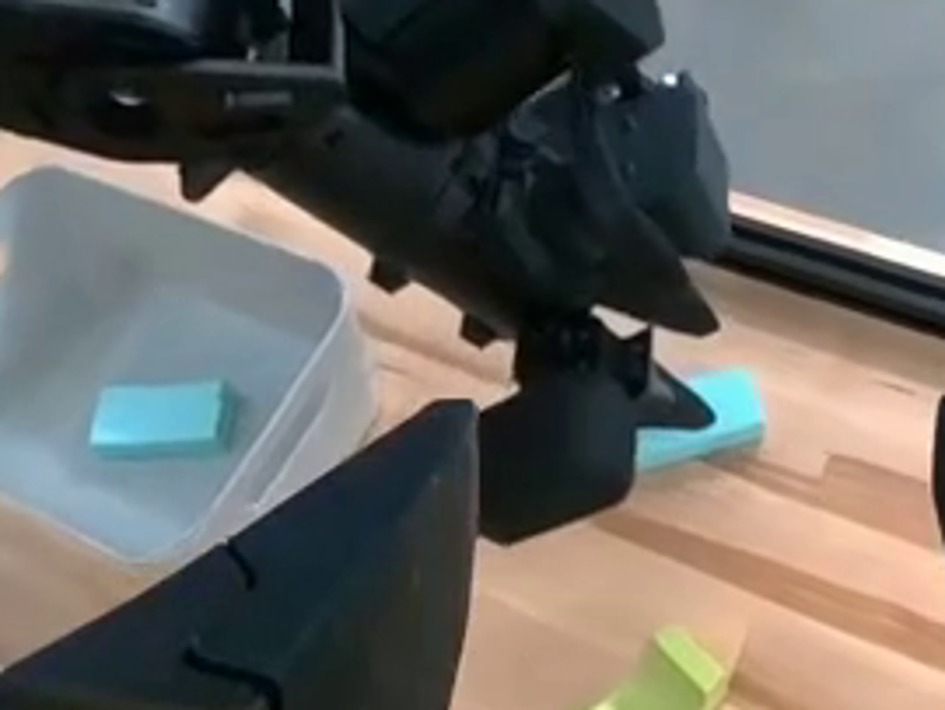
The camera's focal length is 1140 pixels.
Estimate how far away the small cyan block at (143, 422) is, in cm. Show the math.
Real span ≈ 6.5 cm
Edge pixels: (91, 425), (227, 418)
Span in the image = sqrt((227 - 91)^2 + (425 - 418)^2) = 136 px
Depth = focal length * real span / span in the image = 1140 * 6.5 / 136 = 54.5 cm
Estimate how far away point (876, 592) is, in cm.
45.5
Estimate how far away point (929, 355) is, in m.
0.511
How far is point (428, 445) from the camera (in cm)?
9.2
